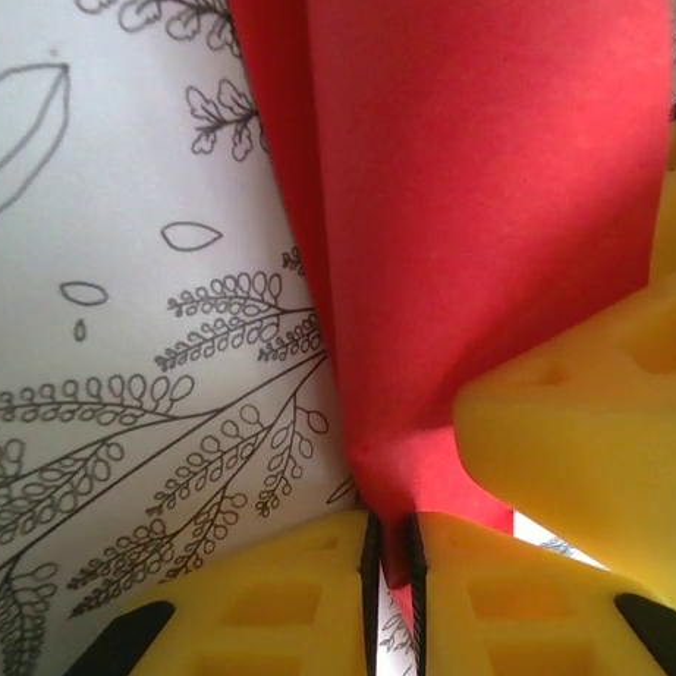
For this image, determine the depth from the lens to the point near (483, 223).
7.0 centimetres

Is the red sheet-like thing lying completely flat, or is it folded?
The red sheet-like thing is folded.

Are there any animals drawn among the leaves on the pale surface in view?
No, none that can be seen.

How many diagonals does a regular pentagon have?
A regular pentagon has five diagonals.

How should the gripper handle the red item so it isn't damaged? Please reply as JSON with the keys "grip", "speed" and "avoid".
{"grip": "light but steady pinch", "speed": "slow and smooth", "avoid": "crushing, tearing or sharply tugging it"}

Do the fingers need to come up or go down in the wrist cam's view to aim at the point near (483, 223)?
up

